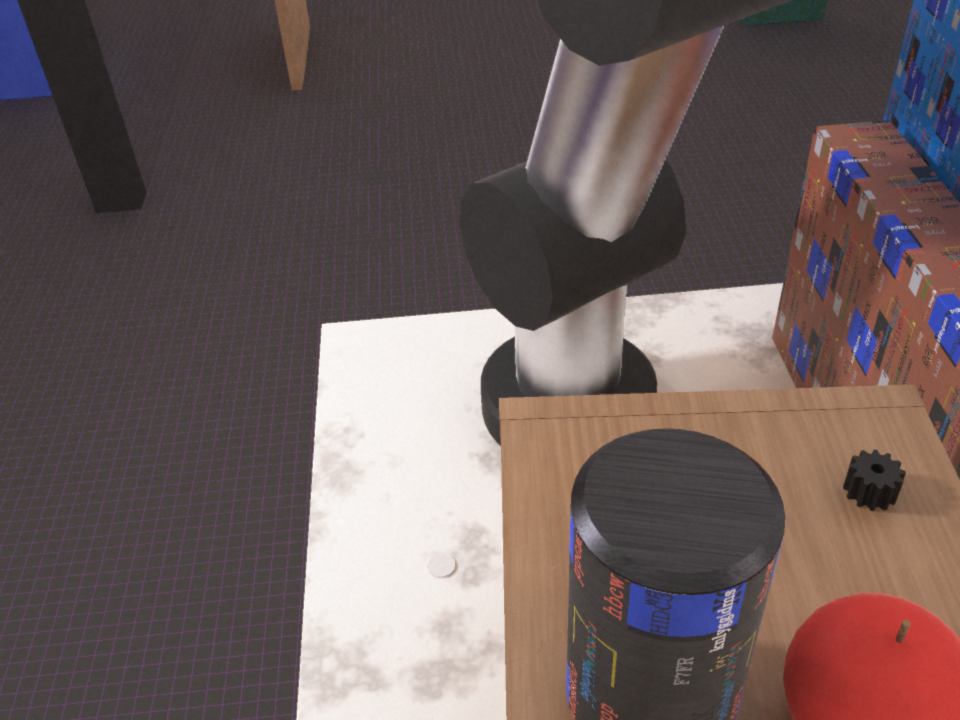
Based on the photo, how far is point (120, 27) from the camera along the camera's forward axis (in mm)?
3727

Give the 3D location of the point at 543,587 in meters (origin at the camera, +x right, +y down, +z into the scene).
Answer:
(0.028, 0.099, 0.421)

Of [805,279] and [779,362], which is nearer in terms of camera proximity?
[805,279]

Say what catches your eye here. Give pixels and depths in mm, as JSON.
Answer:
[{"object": "gear", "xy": [874, 480], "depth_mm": 437}, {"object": "can", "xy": [667, 576], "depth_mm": 278}]

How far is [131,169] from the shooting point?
267.2cm

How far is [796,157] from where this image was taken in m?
2.773

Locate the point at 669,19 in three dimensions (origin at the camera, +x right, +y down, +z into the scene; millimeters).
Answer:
(83, -150, 424)

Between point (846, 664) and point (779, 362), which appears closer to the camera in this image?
point (846, 664)

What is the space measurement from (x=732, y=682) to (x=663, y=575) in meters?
0.071

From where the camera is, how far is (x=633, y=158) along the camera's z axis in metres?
0.542

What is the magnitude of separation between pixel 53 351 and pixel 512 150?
4.586ft

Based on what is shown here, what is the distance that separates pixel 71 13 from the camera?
7.718ft

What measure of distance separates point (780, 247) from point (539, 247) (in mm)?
2014

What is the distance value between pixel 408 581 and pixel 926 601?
1.129 feet

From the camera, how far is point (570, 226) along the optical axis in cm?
59.3

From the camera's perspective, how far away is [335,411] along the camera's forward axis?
2.551ft

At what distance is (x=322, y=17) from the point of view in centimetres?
370.6

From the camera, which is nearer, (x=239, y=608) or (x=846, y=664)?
(x=846, y=664)
